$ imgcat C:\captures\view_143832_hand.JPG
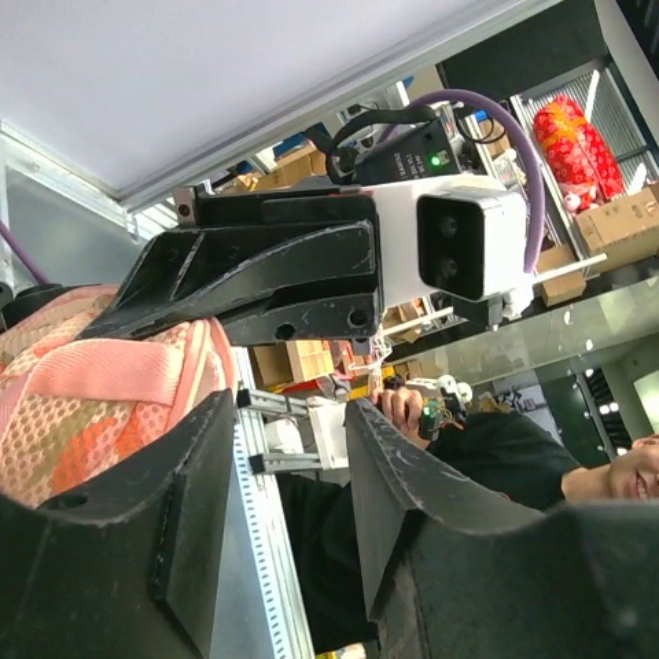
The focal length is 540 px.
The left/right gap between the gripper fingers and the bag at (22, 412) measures 8.2 cm left.
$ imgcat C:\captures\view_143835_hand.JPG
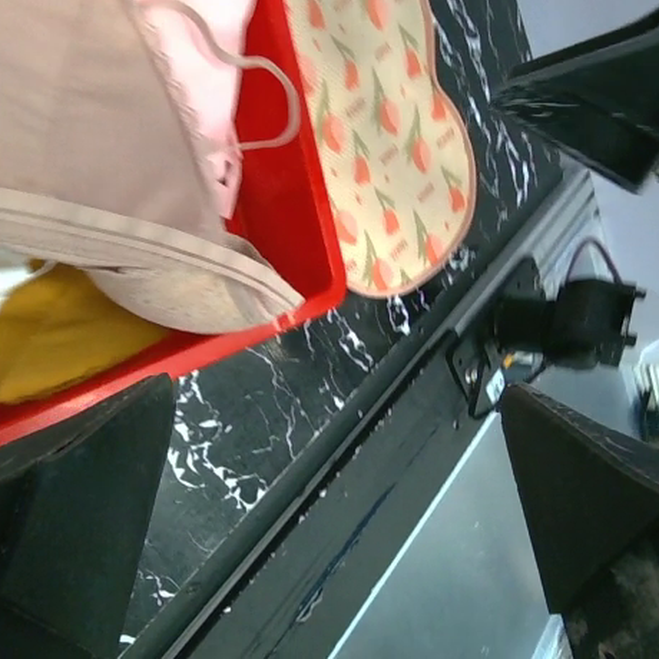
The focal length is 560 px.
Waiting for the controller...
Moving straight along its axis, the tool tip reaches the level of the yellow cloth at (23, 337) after 8.7 cm.
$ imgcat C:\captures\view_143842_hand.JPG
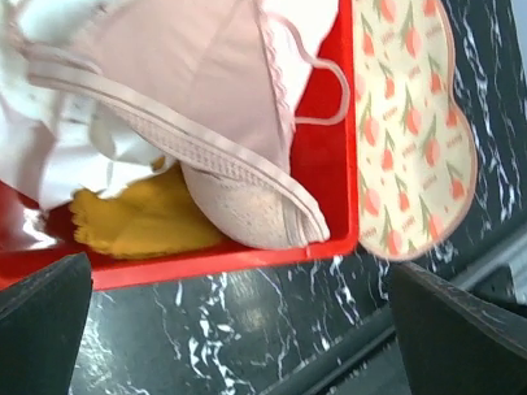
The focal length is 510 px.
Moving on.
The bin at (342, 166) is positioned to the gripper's right.
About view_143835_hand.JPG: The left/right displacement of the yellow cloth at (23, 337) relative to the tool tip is 15.8 cm left.
